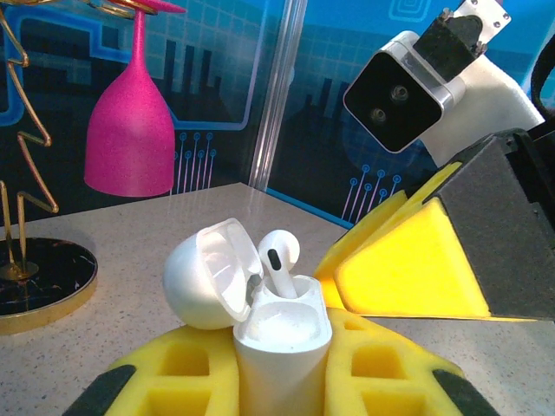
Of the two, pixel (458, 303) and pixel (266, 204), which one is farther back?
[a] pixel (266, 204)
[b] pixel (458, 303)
[a]
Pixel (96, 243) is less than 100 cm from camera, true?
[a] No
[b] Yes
[b]
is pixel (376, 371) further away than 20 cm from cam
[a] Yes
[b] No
[b]
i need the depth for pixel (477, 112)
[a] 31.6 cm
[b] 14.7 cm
[b]
